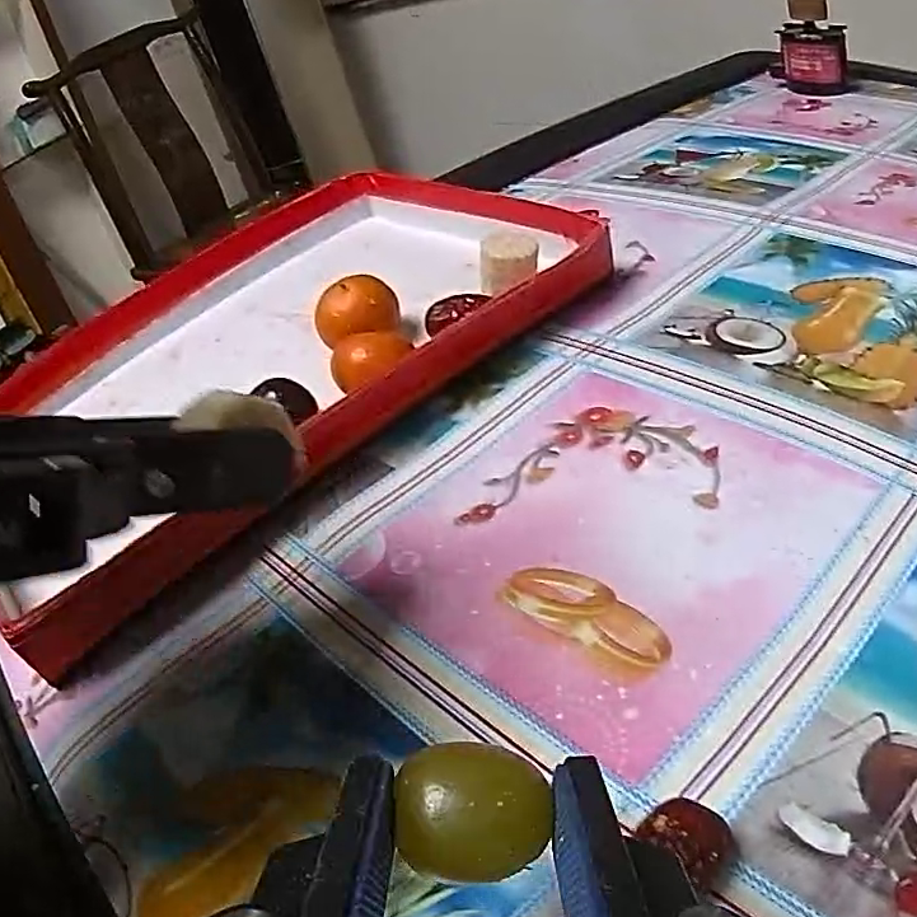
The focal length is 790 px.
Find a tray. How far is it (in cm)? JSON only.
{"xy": [224, 319], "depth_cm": 39.9}
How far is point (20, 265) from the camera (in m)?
1.671
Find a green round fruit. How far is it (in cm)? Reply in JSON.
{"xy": [471, 806], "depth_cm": 11.5}
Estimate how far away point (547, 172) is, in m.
0.480
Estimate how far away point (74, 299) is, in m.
1.860
